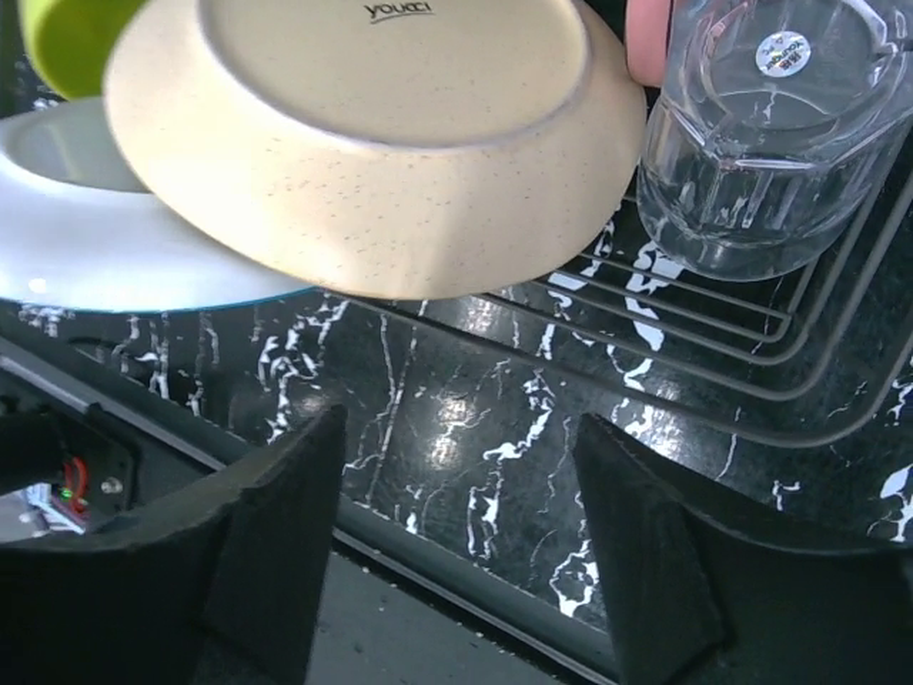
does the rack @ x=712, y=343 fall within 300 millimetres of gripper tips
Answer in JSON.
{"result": true}
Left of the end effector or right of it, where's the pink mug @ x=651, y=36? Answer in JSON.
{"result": "right"}
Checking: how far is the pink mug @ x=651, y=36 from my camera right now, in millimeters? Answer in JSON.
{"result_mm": 177}
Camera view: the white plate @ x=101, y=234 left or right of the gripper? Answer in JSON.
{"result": "left"}
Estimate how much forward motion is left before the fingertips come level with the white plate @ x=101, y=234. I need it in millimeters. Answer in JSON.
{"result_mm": 58}
